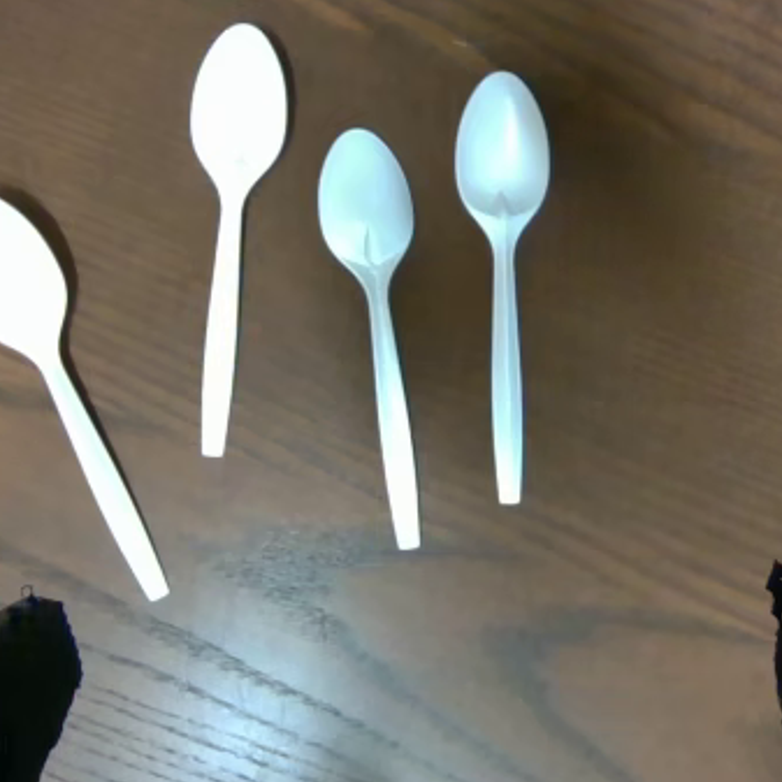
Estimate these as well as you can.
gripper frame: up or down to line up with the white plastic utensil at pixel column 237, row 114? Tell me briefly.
Move the gripper up.
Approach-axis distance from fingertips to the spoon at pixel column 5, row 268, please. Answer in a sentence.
Ignoring sideways offset, the spoon at pixel column 5, row 268 is ahead of the fingertips along the gripper's axis by 20.3cm.
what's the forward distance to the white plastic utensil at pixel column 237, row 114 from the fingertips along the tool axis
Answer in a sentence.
The remaining forward travel before the fingers are even with the white plastic utensil at pixel column 237, row 114 is 24.1cm.
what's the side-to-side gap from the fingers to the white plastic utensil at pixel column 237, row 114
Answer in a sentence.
Relative to the jaws, the side-to-side position of the white plastic utensil at pixel column 237, row 114 is 7.1cm to the left.
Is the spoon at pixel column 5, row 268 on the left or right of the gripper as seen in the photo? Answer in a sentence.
The lateral correction needed for the spoon at pixel column 5, row 268 is to the left.
